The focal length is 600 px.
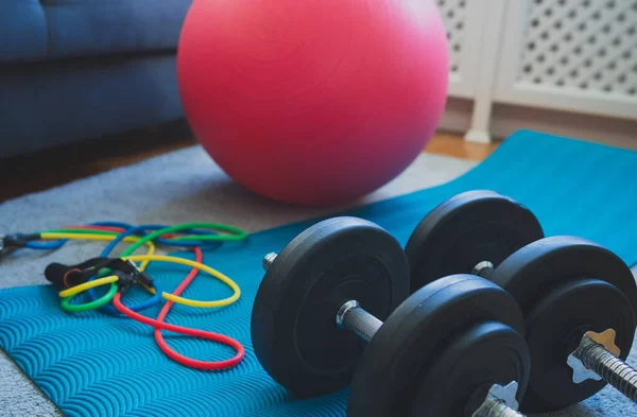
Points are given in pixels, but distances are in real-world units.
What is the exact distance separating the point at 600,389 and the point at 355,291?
348mm

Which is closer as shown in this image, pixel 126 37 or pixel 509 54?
pixel 126 37

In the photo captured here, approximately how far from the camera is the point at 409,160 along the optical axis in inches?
54.0

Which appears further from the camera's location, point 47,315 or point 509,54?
point 509,54

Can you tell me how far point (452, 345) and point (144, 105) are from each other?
4.42 ft

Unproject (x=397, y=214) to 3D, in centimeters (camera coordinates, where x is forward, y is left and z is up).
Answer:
(141, -19, -1)

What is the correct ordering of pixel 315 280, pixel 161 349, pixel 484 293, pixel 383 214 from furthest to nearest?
pixel 383 214 → pixel 161 349 → pixel 315 280 → pixel 484 293

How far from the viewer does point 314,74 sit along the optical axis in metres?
1.15

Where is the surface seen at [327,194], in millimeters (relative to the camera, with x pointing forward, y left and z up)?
(1333, -20, 31)

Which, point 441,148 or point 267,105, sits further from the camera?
point 441,148

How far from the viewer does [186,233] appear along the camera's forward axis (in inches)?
51.2

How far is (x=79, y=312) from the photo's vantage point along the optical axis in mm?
960

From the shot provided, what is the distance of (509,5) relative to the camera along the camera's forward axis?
2.10 meters

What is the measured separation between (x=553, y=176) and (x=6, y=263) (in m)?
1.32

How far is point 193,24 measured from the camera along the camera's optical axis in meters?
1.27

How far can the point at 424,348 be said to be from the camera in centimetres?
58

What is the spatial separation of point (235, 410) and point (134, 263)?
42 cm

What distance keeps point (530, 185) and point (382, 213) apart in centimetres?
45

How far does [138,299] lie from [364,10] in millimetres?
680

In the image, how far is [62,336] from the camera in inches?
34.9

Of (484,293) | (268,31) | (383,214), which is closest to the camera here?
(484,293)

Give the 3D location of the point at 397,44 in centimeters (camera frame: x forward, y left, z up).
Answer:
(118, -16, 33)

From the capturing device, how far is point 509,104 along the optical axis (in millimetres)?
2287
